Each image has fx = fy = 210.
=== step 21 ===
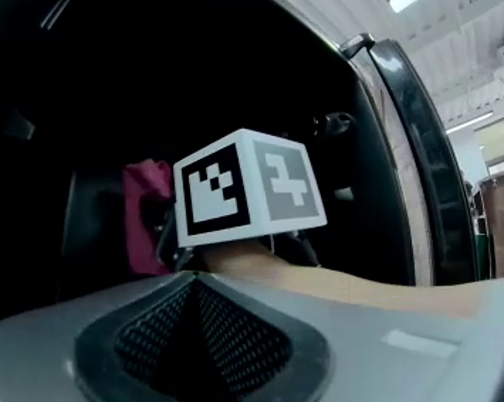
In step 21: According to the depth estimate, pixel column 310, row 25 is 7.4 inches from the camera.
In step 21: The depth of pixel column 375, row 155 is 9.4 inches.
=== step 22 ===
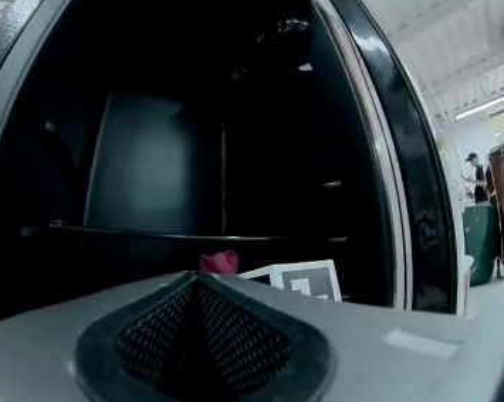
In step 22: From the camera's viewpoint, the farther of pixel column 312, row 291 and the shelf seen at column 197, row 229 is the shelf seen at column 197, row 229.
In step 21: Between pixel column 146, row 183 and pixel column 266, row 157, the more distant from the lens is pixel column 146, row 183.
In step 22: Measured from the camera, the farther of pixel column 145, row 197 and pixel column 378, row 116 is pixel column 145, row 197.
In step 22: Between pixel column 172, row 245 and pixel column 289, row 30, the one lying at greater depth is pixel column 172, row 245.
